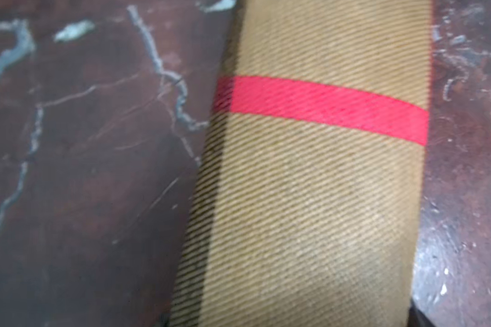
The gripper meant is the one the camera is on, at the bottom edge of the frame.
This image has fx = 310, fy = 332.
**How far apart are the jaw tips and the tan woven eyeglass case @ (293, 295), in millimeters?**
approximately 33 millimeters

